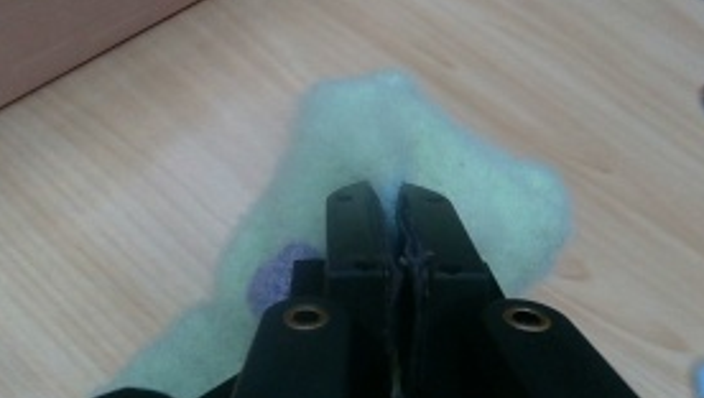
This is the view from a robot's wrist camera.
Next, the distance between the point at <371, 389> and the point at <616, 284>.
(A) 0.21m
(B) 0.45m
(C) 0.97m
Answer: A
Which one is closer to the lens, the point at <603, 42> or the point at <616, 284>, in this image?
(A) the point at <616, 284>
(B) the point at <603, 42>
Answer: A
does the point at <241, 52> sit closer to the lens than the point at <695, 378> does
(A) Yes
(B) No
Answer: B
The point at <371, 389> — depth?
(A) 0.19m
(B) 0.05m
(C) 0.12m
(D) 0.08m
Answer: D
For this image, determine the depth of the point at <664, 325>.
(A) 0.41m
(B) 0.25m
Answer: B
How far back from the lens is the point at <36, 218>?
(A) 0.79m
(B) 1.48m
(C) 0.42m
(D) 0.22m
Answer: D
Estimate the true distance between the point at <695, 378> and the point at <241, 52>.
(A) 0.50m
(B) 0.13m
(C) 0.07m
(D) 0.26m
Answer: D
